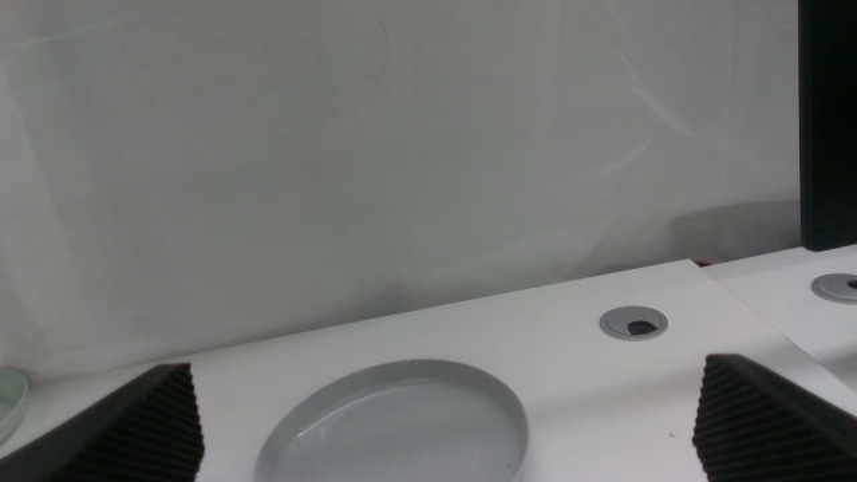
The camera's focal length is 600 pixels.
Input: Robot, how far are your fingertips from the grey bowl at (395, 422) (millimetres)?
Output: about 354 mm
